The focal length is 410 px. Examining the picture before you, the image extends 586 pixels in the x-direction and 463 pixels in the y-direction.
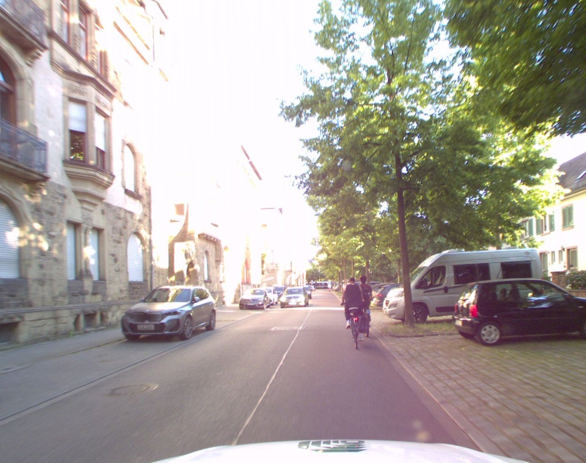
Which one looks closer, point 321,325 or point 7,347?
point 7,347

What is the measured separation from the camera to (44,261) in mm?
12493

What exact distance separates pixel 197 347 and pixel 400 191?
23.6ft

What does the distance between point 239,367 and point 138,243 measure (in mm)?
12954

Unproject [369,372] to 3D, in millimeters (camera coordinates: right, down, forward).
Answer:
(1306, 2368, 6656)

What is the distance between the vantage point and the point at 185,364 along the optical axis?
26.6ft

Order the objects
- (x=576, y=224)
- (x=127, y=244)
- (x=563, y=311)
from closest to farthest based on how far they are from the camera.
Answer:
(x=563, y=311) < (x=127, y=244) < (x=576, y=224)

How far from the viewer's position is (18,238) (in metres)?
11.9

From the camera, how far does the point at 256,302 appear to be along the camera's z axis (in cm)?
2790

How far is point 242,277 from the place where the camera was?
39043 mm

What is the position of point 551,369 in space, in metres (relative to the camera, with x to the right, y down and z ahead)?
(4.00, 2.10, 5.85)

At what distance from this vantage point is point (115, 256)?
650 inches

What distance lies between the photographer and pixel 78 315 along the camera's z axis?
45.3 ft

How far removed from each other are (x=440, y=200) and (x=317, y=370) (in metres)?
7.20

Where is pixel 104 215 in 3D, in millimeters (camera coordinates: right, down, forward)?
(-6845, -499, 15964)

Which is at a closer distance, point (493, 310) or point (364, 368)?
point (364, 368)

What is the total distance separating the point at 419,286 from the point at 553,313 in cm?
530

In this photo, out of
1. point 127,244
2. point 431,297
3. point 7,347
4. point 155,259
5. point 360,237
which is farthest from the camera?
point 360,237

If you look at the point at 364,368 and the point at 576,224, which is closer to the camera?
the point at 364,368

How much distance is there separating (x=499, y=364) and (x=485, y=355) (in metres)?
0.84

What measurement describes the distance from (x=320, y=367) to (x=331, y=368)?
10.5 inches

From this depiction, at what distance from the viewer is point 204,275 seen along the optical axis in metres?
27.6

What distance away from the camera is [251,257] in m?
45.1
